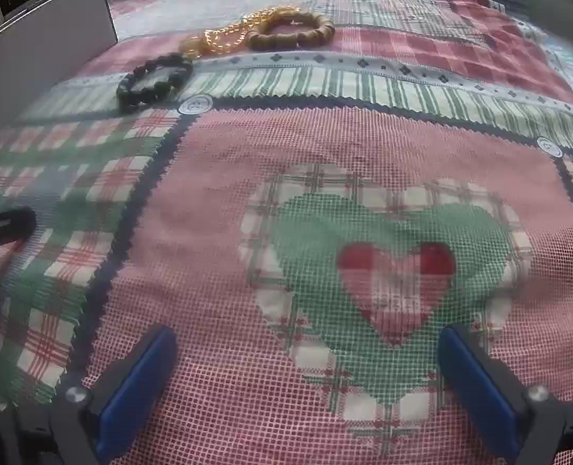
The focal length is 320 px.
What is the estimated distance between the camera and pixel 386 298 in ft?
0.372

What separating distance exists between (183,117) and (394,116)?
0.430 ft

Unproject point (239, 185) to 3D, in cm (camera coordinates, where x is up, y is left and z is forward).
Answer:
(2.3, 2.2, 15.1)

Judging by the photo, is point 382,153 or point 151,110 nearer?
point 382,153

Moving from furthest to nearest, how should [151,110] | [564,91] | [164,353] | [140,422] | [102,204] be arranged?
1. [564,91]
2. [151,110]
3. [102,204]
4. [164,353]
5. [140,422]

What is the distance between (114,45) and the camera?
30.3 cm

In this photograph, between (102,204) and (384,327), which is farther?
(102,204)

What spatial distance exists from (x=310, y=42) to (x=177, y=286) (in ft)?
0.721

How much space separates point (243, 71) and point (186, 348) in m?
0.197

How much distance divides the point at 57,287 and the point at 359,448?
0.144m

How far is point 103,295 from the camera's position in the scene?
12.1cm

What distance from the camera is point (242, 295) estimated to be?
0.119 m

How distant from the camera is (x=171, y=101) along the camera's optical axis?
20.1cm

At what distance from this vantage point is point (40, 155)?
0.189 m

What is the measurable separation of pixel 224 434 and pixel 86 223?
0.401 feet

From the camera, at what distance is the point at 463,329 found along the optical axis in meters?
0.093

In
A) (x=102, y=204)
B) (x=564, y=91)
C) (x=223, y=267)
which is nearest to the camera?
(x=223, y=267)

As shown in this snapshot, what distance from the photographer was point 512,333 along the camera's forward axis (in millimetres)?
98

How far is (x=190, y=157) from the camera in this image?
0.164 meters

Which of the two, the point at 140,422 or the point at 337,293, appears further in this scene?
the point at 337,293

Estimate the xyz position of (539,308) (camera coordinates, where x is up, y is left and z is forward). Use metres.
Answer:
(-0.033, -0.106, 0.102)

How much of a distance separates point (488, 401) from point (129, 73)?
0.310 meters

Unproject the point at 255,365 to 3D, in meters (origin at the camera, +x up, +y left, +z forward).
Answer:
(-0.046, 0.011, 0.104)
